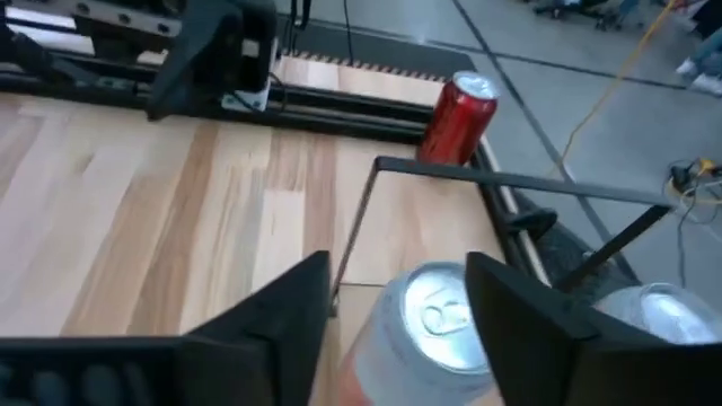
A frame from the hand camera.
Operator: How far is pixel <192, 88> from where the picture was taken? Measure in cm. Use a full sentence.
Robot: Pixel <192, 88> appears at a camera distance of 21.1 centimeters.
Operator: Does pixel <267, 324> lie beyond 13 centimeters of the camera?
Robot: no
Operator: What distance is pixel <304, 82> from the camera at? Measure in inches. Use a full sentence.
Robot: The z-distance from the camera to pixel <304, 82> is 21.5 inches.
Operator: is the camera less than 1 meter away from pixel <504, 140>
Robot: no
